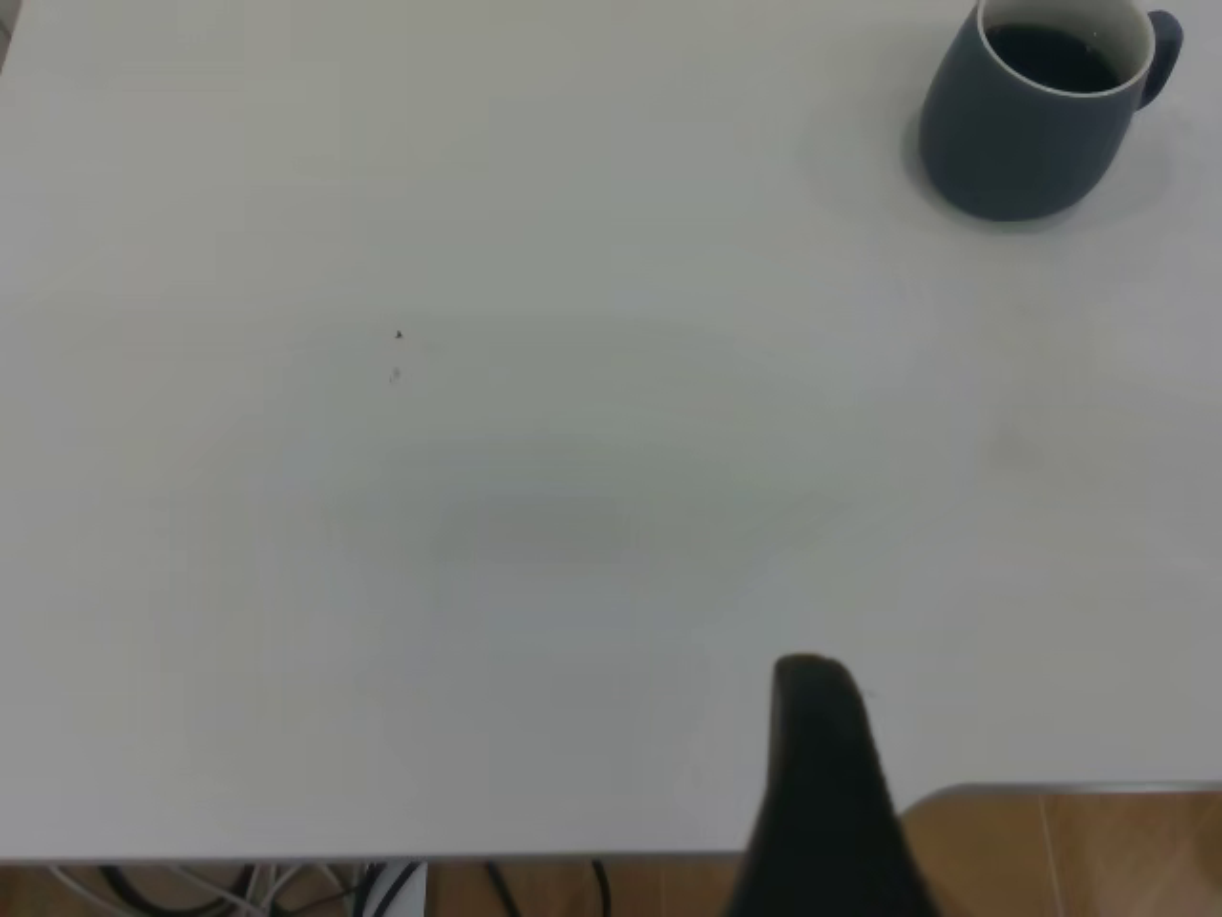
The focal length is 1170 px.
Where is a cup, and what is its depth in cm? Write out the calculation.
Position in the image: (1024, 136)
Edge pixels: (948, 50), (1121, 142)
Size in the image = √((1121 − 948)² + (142 − 50)²) = 196 px
Physical size ≈ 9.0 cm
Distance from the camera = focal length × physical size ÷ size in the image = 1170 × 9.0 ÷ 196 = 53.7 cm
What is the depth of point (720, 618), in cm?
50.4
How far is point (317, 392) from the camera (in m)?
0.547
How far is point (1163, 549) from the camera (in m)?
0.521
